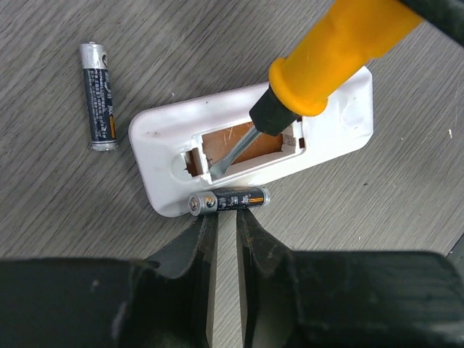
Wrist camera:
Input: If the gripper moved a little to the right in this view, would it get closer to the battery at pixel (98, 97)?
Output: no
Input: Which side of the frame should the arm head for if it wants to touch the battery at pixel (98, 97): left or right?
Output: left
